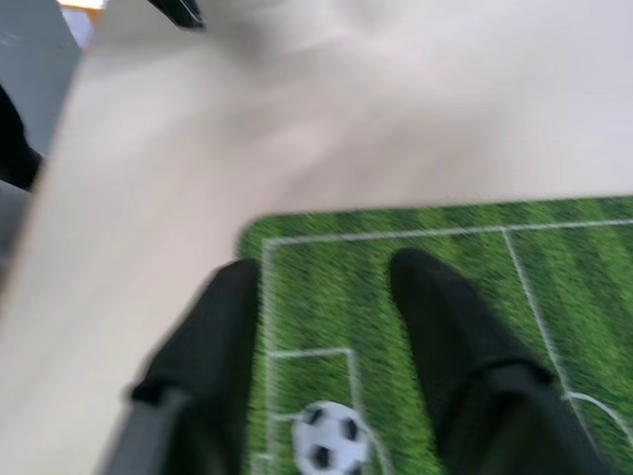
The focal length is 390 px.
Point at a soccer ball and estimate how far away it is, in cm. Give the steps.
Location: (330, 434)
Edge pixels: (293, 438), (369, 438)
Size in pixels = 369 - 293 = 76 px
Actual size ~ 2.6 cm
Distance from the camera = focal length * actual size / size in pixels = 390 * 2.6 / 76 = 13.3 cm
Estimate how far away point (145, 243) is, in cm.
16.4
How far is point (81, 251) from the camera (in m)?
0.161
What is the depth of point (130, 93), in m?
0.210
